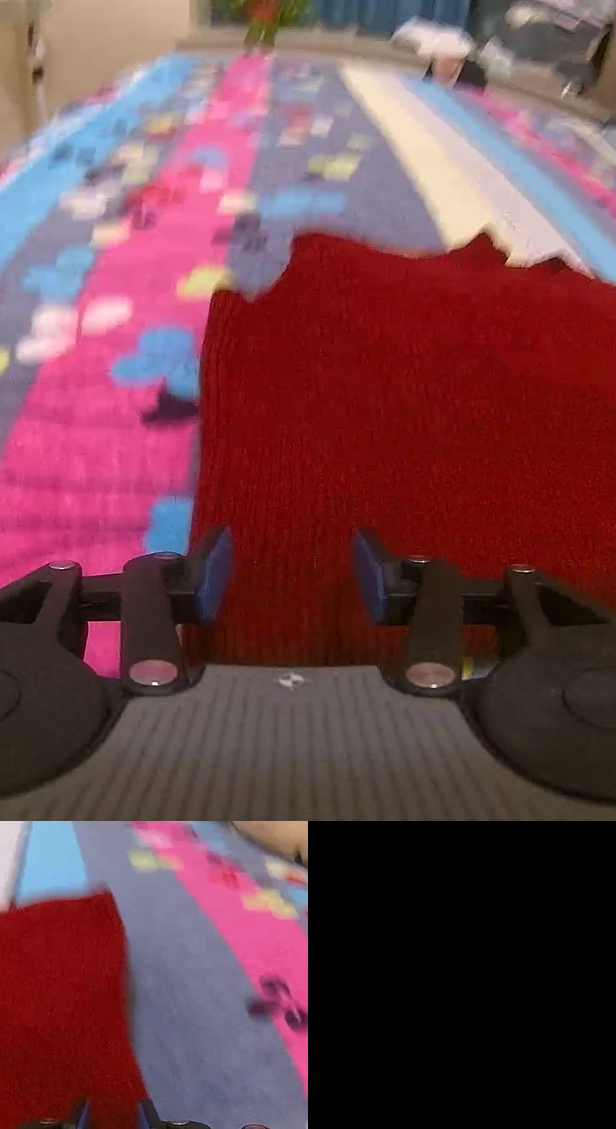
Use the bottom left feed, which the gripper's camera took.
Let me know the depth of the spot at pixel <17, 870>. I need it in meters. 0.505 meters.
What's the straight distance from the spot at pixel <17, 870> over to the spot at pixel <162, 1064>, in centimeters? 42.0 centimeters.
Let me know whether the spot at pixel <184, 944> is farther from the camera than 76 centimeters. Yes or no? No.
